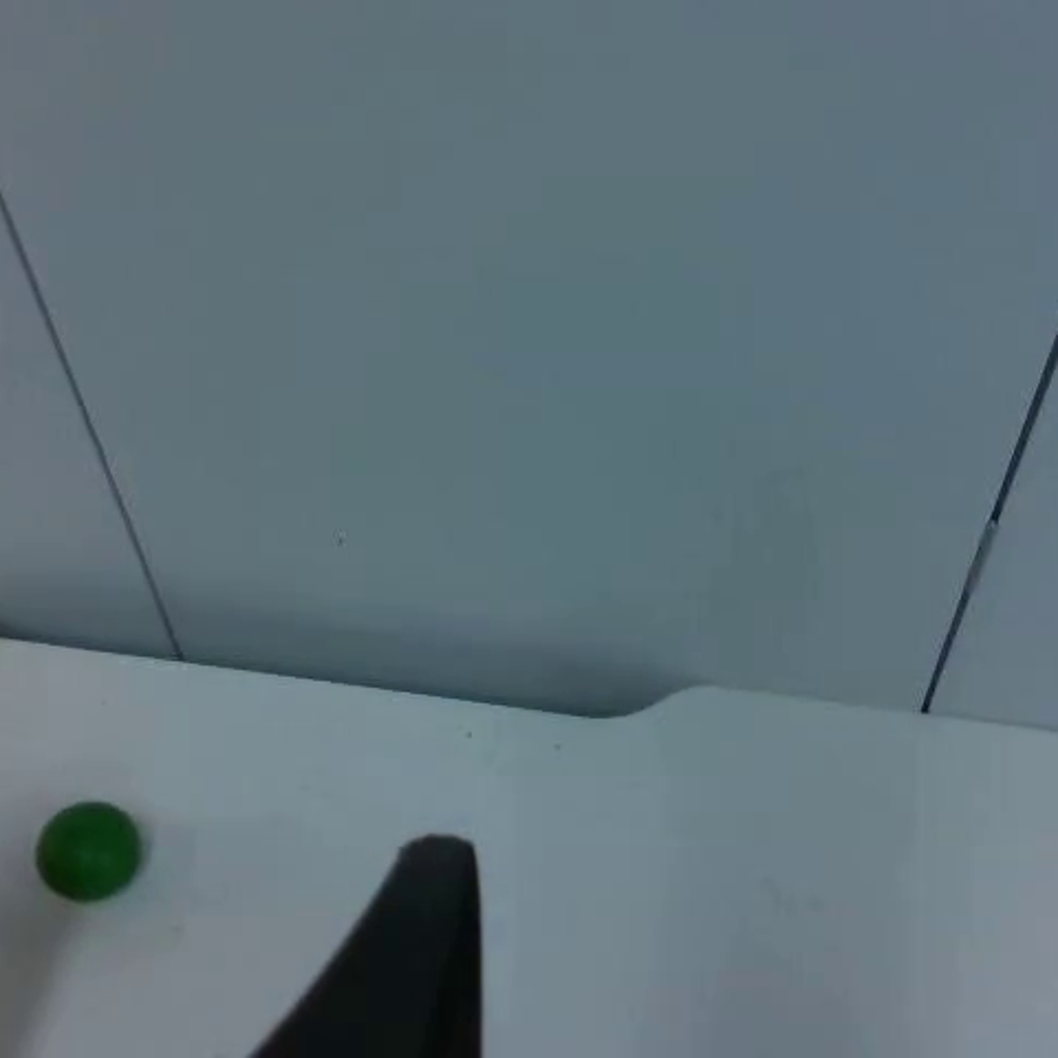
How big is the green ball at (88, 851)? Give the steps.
Actual size ≈ 4.4 cm
Edges: (36, 851), (139, 851)
Size in the image = 139 − 36 = 103 px
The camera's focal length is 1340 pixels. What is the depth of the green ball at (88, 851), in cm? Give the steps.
Depth = focal length × actual size / size in the image = 1340 × 4.4 / 103 = 57.2 cm
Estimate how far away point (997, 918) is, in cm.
60.6
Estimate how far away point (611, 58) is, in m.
0.434
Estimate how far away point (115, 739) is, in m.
0.681
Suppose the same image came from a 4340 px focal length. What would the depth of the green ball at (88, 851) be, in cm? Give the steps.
Depth = focal length × actual size / size in the image = 4340 × 4.4 / 103 = 185.4 cm
